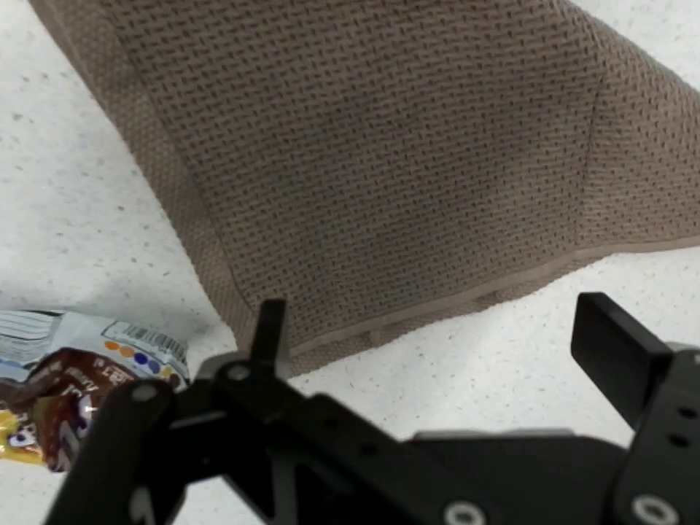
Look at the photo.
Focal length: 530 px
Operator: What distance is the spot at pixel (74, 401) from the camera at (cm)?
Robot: About 24.6 centimeters.
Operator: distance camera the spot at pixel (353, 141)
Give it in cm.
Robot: About 23.6 centimeters.
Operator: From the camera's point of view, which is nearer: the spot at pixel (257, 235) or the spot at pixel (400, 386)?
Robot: The spot at pixel (257, 235).
